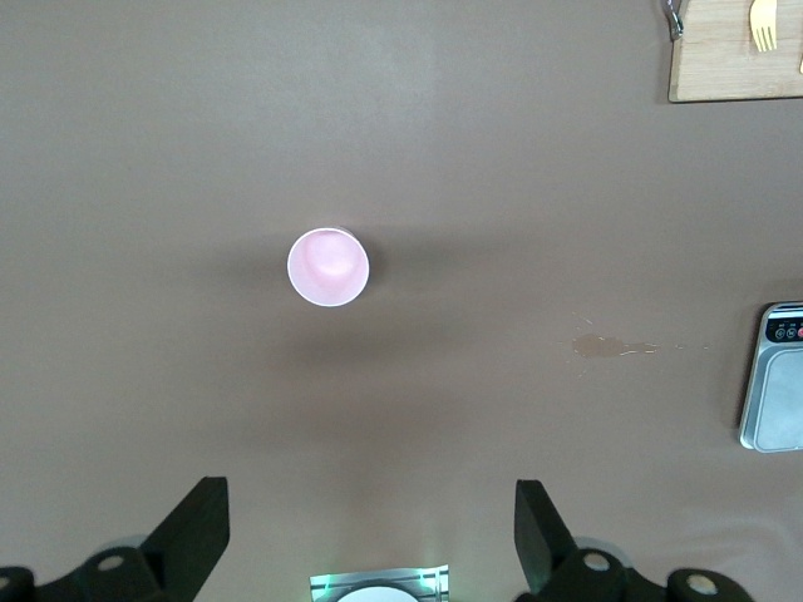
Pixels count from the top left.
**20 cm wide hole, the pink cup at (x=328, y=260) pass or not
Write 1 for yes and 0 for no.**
1

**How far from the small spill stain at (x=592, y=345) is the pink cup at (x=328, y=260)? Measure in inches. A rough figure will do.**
13 in

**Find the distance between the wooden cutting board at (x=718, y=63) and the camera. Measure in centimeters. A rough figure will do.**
51 cm

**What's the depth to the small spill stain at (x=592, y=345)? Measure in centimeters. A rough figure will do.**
60 cm

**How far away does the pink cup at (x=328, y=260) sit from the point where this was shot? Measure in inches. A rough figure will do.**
21 in

